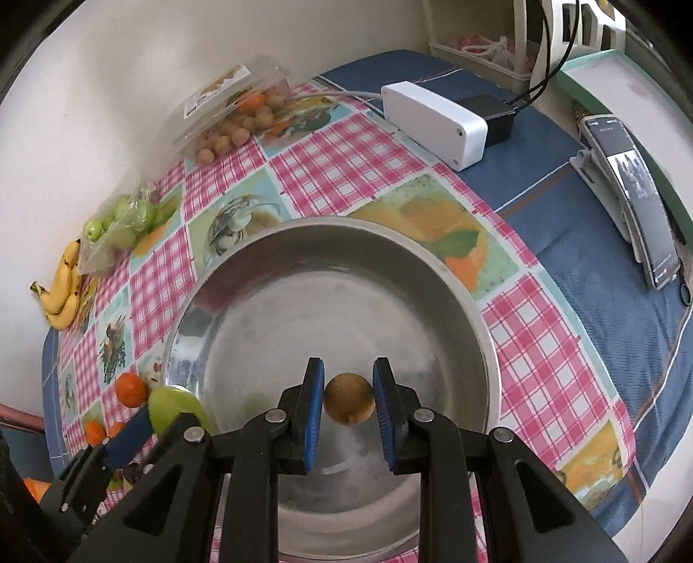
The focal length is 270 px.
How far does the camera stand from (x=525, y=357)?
0.446ft

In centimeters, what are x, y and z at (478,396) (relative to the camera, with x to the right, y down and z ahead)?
(6.8, 5.0, 11.6)

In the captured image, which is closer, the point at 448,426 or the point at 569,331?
the point at 448,426

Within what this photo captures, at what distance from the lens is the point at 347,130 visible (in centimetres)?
24.4

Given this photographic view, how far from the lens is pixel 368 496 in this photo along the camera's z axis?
132 millimetres

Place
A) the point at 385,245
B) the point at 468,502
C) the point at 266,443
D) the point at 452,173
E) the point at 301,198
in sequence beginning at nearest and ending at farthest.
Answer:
the point at 468,502 < the point at 266,443 < the point at 385,245 < the point at 452,173 < the point at 301,198

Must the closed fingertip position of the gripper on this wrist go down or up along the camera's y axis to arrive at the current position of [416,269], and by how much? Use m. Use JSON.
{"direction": "up", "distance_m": 0.053}

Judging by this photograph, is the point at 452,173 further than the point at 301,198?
No

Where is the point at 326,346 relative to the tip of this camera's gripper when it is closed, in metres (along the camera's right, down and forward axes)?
(-0.013, -0.004, 0.046)

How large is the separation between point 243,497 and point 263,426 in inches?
1.08

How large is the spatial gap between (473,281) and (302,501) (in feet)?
0.626

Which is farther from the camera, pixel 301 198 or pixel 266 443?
pixel 301 198

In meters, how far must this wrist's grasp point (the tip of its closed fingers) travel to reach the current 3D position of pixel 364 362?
0.038

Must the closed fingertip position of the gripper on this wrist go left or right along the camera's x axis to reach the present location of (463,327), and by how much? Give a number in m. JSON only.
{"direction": "right", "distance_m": 0.061}

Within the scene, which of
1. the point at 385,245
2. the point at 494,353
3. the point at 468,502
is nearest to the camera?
the point at 468,502

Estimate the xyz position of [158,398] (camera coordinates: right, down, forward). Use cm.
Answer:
(-11.7, 6.3, 12.7)

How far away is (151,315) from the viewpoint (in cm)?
23.8

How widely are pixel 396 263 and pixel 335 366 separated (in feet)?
0.252

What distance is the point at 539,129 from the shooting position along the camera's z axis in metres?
0.189

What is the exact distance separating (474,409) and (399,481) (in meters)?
0.065

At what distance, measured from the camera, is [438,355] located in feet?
0.484

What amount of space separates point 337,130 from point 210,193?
16.3cm

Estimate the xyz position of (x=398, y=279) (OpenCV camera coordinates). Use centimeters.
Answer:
(3.3, -1.1, 16.3)

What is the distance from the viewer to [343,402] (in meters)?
0.112

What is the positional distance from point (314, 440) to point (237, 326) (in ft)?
0.474

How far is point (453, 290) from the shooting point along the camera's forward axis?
0.132m

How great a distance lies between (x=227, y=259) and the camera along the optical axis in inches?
7.23
